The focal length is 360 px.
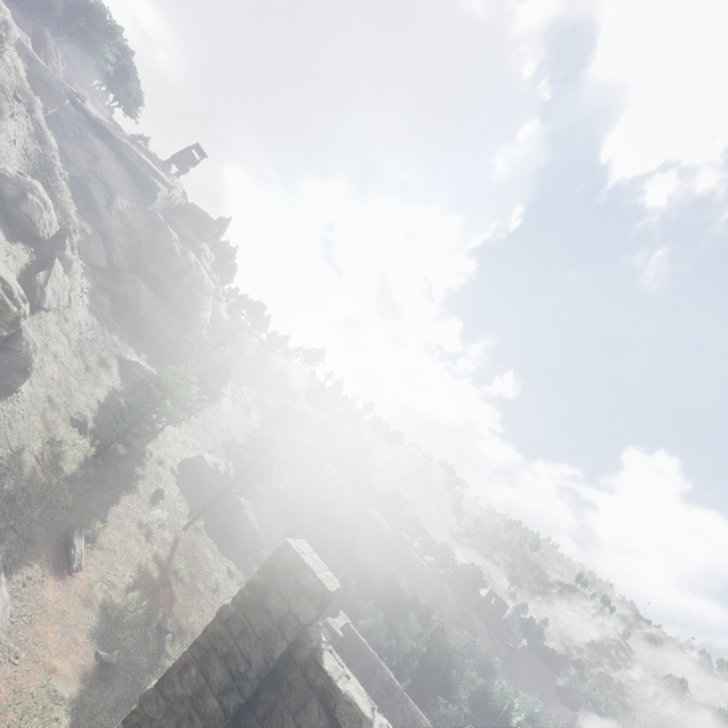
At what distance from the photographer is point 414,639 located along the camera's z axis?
38.0 metres

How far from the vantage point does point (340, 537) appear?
142 feet

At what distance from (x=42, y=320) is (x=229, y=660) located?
99.5ft

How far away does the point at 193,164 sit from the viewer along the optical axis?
77250mm

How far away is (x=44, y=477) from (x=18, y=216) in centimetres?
1819

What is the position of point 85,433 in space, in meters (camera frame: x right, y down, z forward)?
(-19.72, 4.96, 25.81)

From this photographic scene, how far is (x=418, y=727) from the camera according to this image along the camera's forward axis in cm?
2730

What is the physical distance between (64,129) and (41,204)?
1221 inches

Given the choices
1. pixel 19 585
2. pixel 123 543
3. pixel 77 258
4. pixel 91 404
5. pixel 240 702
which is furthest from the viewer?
pixel 77 258

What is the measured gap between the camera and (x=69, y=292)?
29.6 m

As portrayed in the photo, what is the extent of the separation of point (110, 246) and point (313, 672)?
5587 cm

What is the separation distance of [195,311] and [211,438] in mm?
19607

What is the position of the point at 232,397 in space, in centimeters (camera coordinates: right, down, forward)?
(-2759, 705, 7644)

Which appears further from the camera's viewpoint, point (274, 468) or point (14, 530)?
point (274, 468)

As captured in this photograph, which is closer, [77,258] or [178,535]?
[178,535]

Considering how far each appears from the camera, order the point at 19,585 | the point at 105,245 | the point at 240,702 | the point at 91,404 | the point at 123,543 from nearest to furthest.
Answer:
the point at 240,702
the point at 19,585
the point at 123,543
the point at 91,404
the point at 105,245

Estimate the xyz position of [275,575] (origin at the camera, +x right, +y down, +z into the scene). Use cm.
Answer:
(-163, 389, 671)

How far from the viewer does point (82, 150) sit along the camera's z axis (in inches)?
1866

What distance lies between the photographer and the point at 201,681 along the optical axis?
608cm

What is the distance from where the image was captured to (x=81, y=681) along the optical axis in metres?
15.9

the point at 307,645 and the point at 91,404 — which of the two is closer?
the point at 307,645

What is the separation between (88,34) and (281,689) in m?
87.6

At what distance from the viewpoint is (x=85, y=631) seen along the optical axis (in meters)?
17.5
